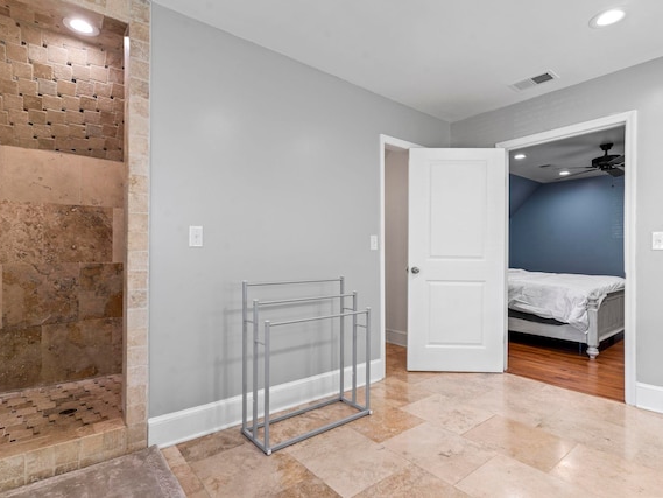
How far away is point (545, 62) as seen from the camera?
2708 millimetres

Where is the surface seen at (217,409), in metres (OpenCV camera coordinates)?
(-0.68, 0.95, 2.27)

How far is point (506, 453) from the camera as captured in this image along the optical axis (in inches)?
81.3

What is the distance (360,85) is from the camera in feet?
10.0

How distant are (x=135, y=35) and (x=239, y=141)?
0.75 metres

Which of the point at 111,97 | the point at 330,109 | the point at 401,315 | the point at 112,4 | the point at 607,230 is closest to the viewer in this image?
the point at 112,4

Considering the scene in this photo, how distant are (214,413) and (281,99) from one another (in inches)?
79.7

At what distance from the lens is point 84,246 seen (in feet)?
9.03

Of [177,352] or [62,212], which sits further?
[62,212]

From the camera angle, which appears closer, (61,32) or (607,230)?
(61,32)

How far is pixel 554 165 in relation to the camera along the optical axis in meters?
5.93

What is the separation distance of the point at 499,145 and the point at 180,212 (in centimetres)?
280

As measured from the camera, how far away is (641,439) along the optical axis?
2.25 meters

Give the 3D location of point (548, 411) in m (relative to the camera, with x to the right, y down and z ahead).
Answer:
(1.43, 1.07, 2.62)

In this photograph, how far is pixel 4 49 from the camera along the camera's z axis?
196 cm

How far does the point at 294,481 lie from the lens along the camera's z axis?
70.2 inches

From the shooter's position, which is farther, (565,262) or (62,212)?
(565,262)

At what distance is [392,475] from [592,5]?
2610 millimetres

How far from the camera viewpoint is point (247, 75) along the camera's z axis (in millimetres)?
2414

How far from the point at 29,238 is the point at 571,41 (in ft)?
12.2

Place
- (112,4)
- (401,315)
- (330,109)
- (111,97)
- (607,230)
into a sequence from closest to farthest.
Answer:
(112,4), (111,97), (330,109), (401,315), (607,230)

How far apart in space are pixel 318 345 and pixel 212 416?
862mm

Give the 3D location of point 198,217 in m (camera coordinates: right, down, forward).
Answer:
(-0.77, -0.18, 2.21)
